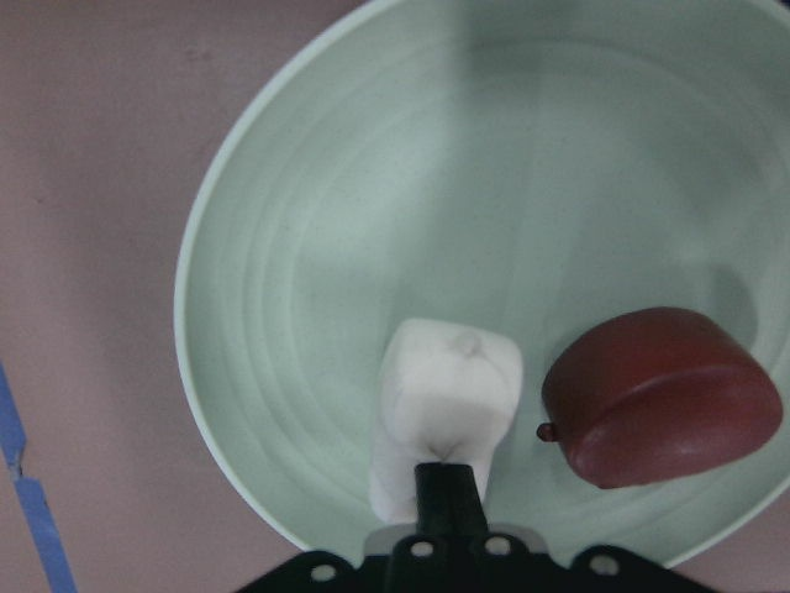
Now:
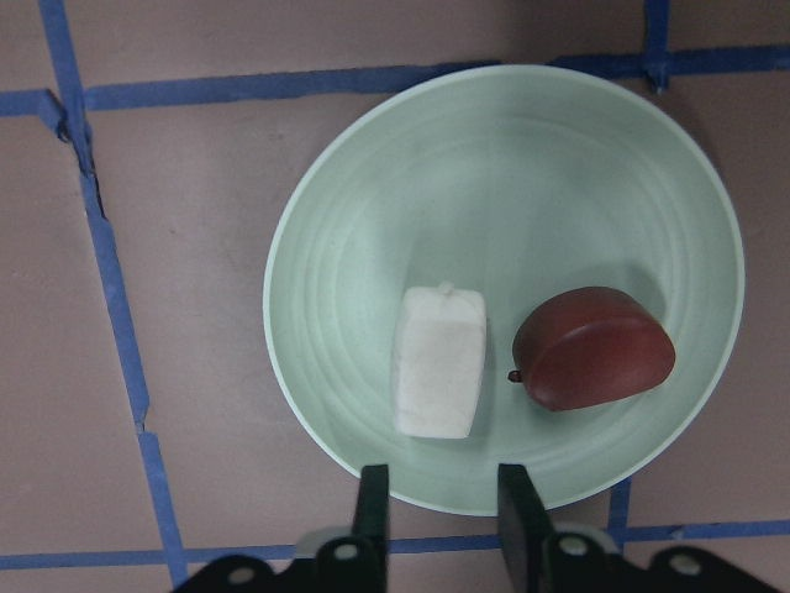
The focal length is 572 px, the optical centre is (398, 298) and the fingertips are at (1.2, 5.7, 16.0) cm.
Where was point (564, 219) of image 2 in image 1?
[634, 207]
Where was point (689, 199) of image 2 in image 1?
out of view
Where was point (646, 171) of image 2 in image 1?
[765, 143]
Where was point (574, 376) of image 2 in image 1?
[638, 444]
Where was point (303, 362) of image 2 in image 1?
[240, 398]
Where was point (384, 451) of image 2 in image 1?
[364, 521]
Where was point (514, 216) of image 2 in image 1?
[561, 201]
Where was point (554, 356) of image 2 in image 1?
[612, 418]
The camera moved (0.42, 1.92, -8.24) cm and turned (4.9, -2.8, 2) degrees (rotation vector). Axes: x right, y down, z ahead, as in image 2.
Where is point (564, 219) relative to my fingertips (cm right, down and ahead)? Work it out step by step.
In image 1: (634, 207)
Lens distortion: small
Without the rotation = (634, 207) rotated by (-4.9, 2.8, -2) degrees = (662, 246)
Disparity in x = 662 − 564 = 98 px
Pixels from centre = 662 − 398 = 264 px
Depth = (focal length × move right − pixels from centre × move ahead) / disparity = (572 × 0.42 − 264 × (-8.24)) / 98 = (240.24 − (-2175.36)) / 98 = 2415.6 / 98 = 24.6 cm
Right of the camera = (x − centre x) × depth / focal length = (564 − 398) × 24.6 / 572 = 7.1 cm
Down from the camera = (y − centre y) × depth / focal length = (219 − 298) × 24.6 / 572 = -3.4 cm
From the fingertips = (right, down, depth) − fingertips = (7.1, -3.4, 24.6) − (1.2, 5.7, 16.0) = (5.9, -9.1, 8.6) cm
Between the fingers? no
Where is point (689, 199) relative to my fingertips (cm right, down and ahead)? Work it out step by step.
In image 1: out of view, so can't triangulate
Depth by eye ≈ 23.2 cm
Right of the camera = (x − centre x) × depth / focal length = (689 − 398) × 23.2 / 572 = 11.8 cm
Down from the camera = (y − centre y) × depth / focal length = (199 − 298) × 23.2 / 572 = -4.0 cm
From the fingertips = (right, down, depth) − fingertips = (11.8, -4.0, 23.2) − (1.2, 5.7, 16.0) = (10.6, -9.7, 7.2) cm
Between the fingers? no
